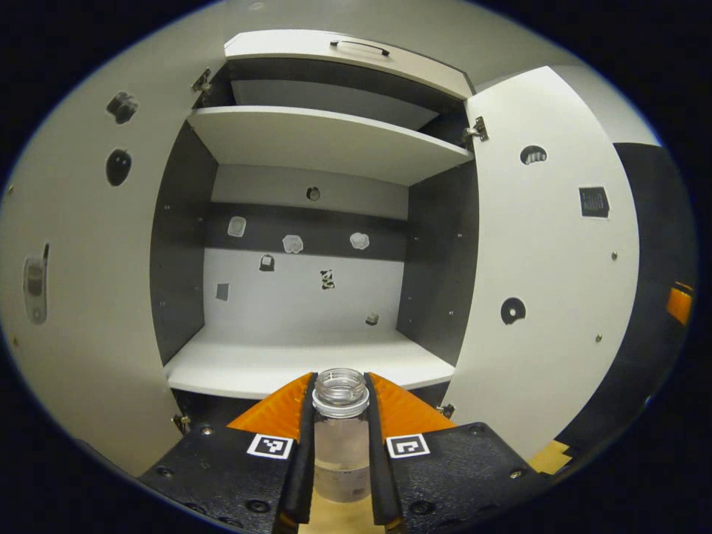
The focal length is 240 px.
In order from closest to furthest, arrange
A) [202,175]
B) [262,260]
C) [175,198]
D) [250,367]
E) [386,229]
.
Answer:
[175,198], [250,367], [202,175], [262,260], [386,229]

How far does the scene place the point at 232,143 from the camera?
0.339 m

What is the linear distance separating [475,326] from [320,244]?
362mm

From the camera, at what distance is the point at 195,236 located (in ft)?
1.226

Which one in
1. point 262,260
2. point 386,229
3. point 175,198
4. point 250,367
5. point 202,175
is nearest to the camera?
point 175,198

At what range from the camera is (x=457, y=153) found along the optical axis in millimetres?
347

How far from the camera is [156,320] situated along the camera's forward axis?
0.226 meters

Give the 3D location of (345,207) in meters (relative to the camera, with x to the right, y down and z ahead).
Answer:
(-0.022, -0.157, 0.531)

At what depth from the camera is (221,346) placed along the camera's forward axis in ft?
1.175

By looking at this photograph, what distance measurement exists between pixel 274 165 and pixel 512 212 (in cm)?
47.8

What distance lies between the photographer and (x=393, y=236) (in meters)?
0.572

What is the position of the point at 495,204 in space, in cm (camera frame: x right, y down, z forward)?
(21.2, -10.7, 30.1)

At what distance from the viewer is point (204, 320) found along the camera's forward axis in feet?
1.434

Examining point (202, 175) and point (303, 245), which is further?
point (303, 245)

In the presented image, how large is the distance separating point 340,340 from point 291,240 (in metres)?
0.264

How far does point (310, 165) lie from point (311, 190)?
0.068 metres

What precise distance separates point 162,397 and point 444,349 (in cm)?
45.7

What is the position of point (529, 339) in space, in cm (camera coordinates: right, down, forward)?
(21.7, 9.9, 22.2)

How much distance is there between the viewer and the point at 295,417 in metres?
0.080

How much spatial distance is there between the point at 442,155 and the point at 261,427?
0.468m

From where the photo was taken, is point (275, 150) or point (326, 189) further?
point (326, 189)

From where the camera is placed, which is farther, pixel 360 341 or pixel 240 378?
pixel 360 341

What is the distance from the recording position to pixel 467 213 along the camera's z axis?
1.217 ft
